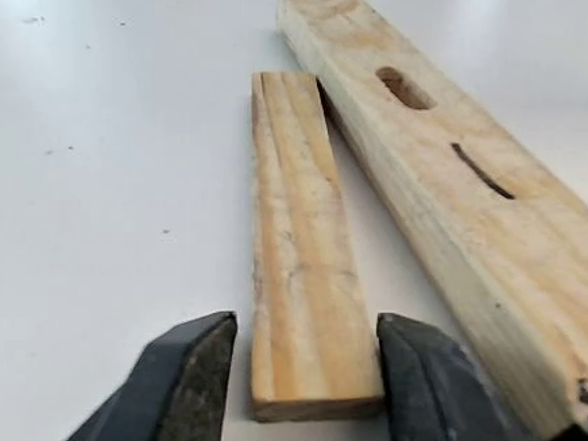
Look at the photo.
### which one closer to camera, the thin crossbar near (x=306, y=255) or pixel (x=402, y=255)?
the thin crossbar near (x=306, y=255)

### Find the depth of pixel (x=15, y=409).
about 9.3 cm

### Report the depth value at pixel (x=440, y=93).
about 15.4 cm

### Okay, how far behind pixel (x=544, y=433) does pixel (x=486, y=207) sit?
about 4.0 cm

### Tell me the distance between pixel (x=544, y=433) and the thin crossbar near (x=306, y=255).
about 6.5 cm

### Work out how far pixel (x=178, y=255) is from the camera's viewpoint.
about 13.2 cm

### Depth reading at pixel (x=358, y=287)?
about 10.0 cm

